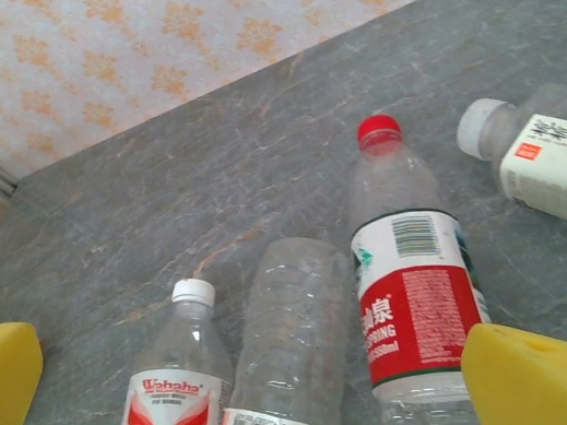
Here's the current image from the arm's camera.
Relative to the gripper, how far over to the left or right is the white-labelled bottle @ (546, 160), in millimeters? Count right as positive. +163
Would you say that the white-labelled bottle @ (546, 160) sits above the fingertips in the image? yes
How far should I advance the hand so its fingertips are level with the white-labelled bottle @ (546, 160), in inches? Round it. 6
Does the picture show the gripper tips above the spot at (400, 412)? yes
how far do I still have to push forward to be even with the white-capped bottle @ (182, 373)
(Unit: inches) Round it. 5
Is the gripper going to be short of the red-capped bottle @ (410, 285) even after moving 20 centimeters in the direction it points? no
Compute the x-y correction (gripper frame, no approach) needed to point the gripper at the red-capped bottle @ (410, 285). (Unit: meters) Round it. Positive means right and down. [+0.08, +0.07]
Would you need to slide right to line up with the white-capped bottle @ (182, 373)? no
